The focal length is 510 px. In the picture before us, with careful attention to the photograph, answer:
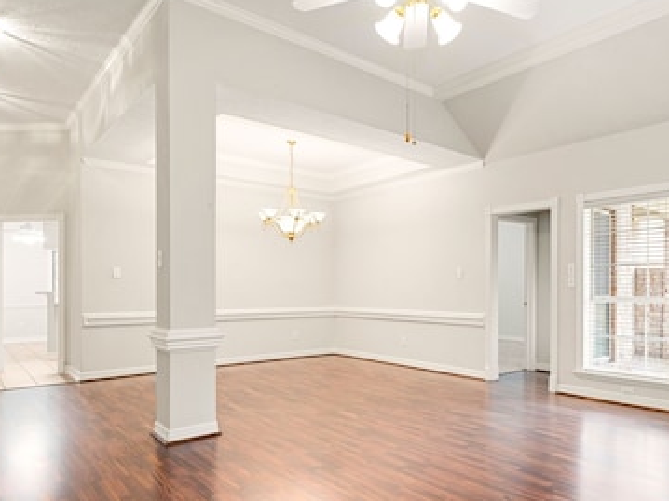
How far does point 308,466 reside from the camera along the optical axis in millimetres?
3283

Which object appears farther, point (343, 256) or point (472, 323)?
point (343, 256)

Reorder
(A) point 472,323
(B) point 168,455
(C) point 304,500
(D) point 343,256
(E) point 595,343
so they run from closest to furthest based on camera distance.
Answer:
1. (C) point 304,500
2. (B) point 168,455
3. (E) point 595,343
4. (A) point 472,323
5. (D) point 343,256

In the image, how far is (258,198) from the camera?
8329 mm

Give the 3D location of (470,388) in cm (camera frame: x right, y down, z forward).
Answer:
(157, 159, 555)

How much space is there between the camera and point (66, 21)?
15.3 feet

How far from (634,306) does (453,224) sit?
260 centimetres

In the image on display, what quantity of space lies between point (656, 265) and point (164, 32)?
464cm

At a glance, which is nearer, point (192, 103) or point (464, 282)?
point (192, 103)

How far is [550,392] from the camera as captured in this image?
5170 mm

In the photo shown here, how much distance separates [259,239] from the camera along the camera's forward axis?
8.28m

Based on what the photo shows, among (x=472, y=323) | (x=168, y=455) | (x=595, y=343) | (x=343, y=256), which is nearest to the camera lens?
(x=168, y=455)

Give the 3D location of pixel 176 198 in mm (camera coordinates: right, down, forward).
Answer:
(-1109, -363, 3981)

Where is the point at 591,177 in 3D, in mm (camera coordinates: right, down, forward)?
(2684, -764, 4962)

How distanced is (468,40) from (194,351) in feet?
11.3

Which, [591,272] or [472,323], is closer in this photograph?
[591,272]

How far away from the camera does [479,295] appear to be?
20.2ft

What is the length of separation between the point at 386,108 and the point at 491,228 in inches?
78.2

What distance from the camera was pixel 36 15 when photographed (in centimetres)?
461

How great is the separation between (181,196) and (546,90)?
3407mm

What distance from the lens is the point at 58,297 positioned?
7.85 m

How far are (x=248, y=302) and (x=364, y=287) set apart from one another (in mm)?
1802

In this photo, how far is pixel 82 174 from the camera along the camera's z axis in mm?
6849
